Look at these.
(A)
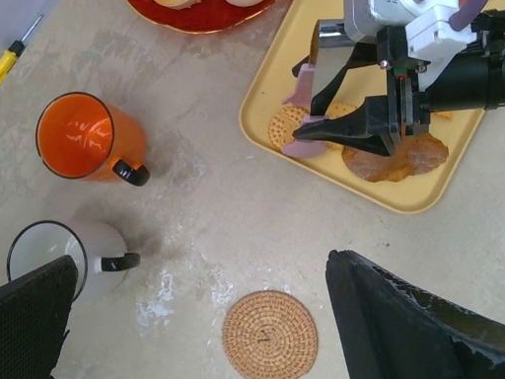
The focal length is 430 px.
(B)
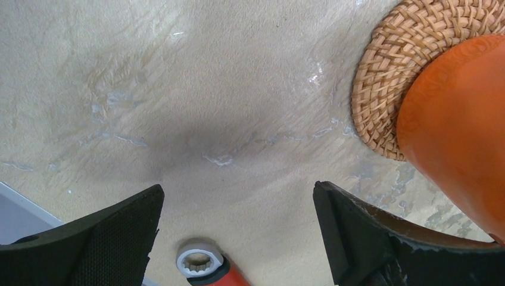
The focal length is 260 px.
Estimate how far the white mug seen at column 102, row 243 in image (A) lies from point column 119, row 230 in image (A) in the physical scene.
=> approx 0.06 m
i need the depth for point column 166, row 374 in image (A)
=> 0.47 m from the camera.
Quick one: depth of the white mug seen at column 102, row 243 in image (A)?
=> 0.42 m or so.
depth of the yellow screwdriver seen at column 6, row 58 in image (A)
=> Roughly 0.53 m from the viewpoint.
